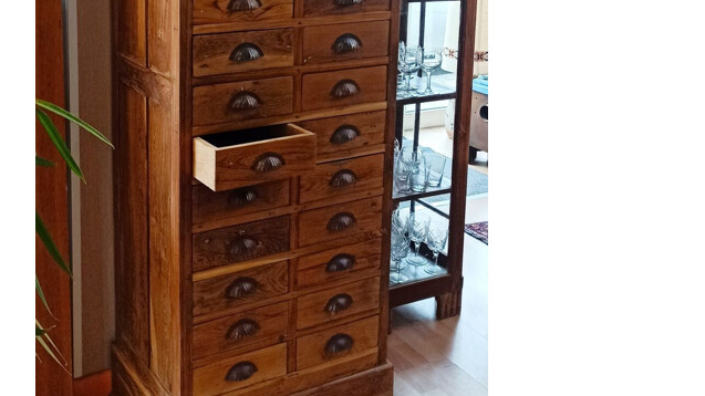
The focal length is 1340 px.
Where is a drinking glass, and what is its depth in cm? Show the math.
Location: (417, 238)
Edge pixels: (416, 266), (418, 212)
Apparent size = sqrt((418 - 416)**2 + (266 - 212)**2) = 54 px
Real size ~ 15.6 cm
Depth = focal length * real size / apparent size = 1340 * 15.6 / 54 = 387.1 cm
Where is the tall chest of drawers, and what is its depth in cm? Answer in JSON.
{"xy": [253, 75], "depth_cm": 302.6}
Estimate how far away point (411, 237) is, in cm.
390.8
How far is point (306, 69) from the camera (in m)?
3.09
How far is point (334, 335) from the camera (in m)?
3.27
